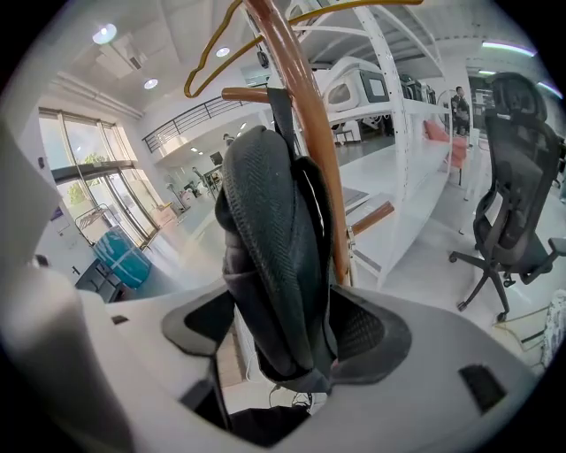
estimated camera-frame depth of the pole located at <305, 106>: 0.11 meters.
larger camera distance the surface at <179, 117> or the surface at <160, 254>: The surface at <179, 117>.
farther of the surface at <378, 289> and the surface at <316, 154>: The surface at <378, 289>.
